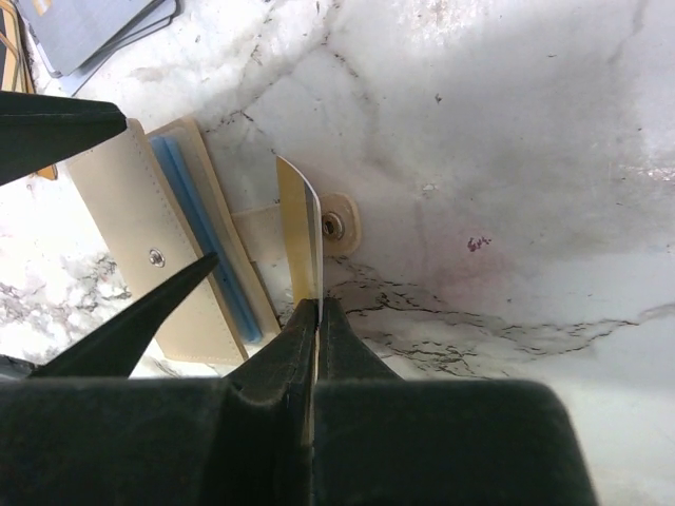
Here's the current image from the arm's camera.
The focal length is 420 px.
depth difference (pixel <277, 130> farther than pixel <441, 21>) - 3.7cm
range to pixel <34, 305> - 31.4cm
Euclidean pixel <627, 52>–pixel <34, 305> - 38.1cm
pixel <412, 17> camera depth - 10.9cm
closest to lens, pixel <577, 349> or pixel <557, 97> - pixel <557, 97>
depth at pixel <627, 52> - 9.2cm
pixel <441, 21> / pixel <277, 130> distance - 6.3cm
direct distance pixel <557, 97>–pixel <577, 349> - 7.4cm
